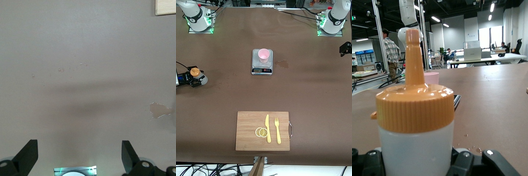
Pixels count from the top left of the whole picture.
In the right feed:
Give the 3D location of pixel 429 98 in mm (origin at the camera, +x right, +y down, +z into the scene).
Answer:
(-6, 6, 85)

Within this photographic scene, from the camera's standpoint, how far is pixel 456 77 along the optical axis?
108.1 centimetres

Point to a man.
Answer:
(391, 55)

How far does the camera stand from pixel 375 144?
1.083ft

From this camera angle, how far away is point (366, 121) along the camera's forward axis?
46.0 cm

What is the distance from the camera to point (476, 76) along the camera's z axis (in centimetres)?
104.3

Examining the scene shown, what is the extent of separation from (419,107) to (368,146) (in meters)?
0.317

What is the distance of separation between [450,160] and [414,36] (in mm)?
90

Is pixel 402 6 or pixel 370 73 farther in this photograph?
pixel 370 73

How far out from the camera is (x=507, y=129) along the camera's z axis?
1.146 feet

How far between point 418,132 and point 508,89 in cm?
67.0

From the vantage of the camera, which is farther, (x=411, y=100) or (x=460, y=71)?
(x=460, y=71)

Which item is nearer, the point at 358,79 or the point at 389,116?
the point at 389,116

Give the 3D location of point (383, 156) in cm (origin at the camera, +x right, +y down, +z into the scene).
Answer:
(-3.9, 4.7, 9.5)

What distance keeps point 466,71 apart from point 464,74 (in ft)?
0.458

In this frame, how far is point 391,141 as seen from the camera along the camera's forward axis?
0.281 feet

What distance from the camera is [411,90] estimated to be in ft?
0.303

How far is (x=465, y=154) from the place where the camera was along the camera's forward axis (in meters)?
0.111
